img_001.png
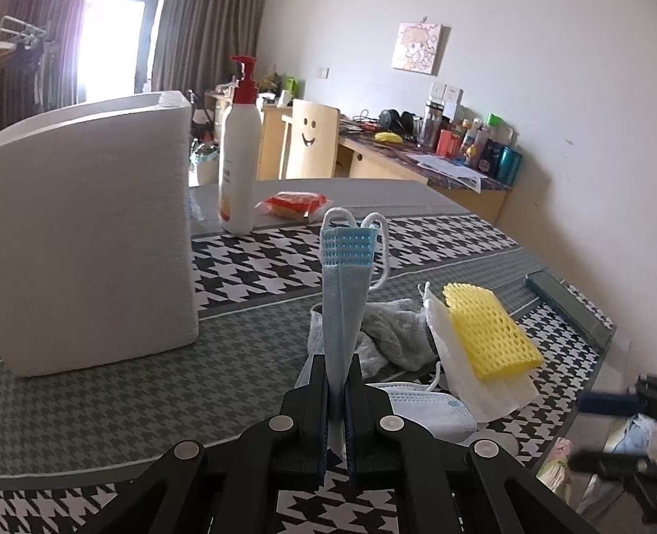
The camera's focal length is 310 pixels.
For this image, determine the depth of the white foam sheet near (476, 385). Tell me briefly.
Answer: That's 20.6 centimetres.
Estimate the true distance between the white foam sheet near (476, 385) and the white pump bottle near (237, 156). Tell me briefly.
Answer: Somewhere around 30.7 centimetres.
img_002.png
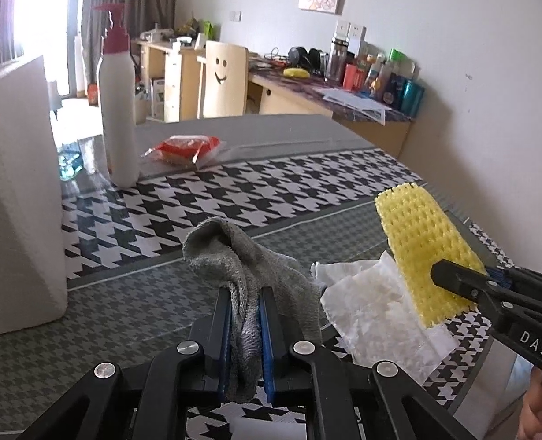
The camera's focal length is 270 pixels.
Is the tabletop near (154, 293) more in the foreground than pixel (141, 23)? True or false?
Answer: True
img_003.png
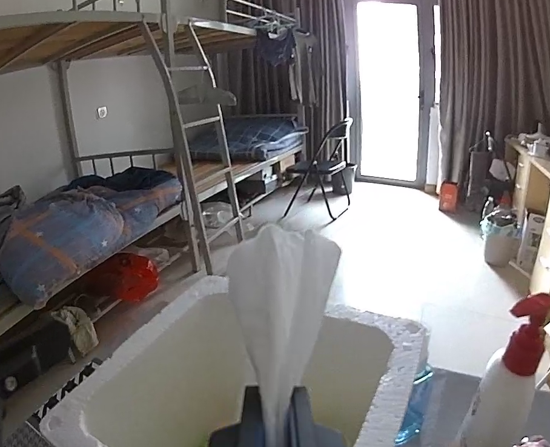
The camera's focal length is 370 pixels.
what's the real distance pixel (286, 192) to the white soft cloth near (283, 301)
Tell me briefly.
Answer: Best guess: 338.4 centimetres.
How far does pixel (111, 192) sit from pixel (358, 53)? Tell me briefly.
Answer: Around 279.3 centimetres.
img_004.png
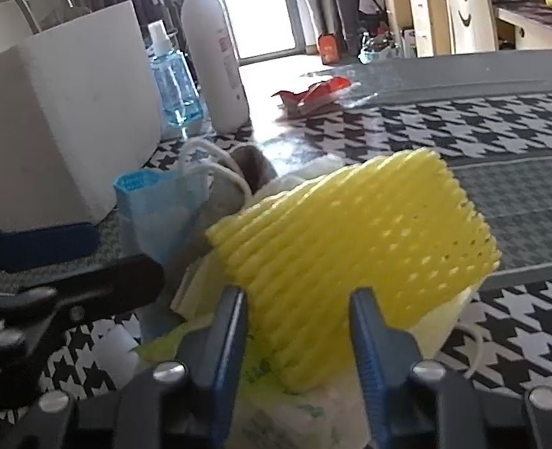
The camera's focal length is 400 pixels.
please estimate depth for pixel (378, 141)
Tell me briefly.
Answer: Roughly 30.9 centimetres.
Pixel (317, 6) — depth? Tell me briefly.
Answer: Maybe 324.7 centimetres.
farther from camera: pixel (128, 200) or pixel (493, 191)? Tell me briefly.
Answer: Pixel (493, 191) is more distant.
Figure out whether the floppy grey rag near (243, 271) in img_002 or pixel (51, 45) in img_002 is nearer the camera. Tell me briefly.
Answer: The nearer one is the floppy grey rag near (243, 271) in img_002.
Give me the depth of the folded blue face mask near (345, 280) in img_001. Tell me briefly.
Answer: About 9.2 centimetres.
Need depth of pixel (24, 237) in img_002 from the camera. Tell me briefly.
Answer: I'd estimate 9.7 centimetres.
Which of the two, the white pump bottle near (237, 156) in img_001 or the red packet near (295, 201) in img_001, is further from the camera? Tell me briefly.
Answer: Farther: the red packet
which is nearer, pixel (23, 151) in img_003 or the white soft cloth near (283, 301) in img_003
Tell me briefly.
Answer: The nearer one is the white soft cloth near (283, 301) in img_003.
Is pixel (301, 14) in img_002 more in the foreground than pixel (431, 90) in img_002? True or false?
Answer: False
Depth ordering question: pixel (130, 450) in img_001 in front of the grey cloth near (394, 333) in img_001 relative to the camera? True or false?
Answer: True
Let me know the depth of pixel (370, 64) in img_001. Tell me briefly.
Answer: The camera is 157.3 centimetres from pixel (370, 64) in img_001.
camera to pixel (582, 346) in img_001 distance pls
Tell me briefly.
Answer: 27.8 centimetres from the camera.
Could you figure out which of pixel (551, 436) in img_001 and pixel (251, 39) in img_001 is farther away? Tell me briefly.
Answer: Pixel (251, 39) in img_001, I'd say.
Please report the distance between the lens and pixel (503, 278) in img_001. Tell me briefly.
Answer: Estimated at 37.9 centimetres.
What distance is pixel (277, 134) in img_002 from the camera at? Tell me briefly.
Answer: About 45.2 centimetres.
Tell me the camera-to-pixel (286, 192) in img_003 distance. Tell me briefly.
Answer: Somewhere near 349.6 centimetres.
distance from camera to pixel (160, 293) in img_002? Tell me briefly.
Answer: Estimated at 18.4 centimetres.
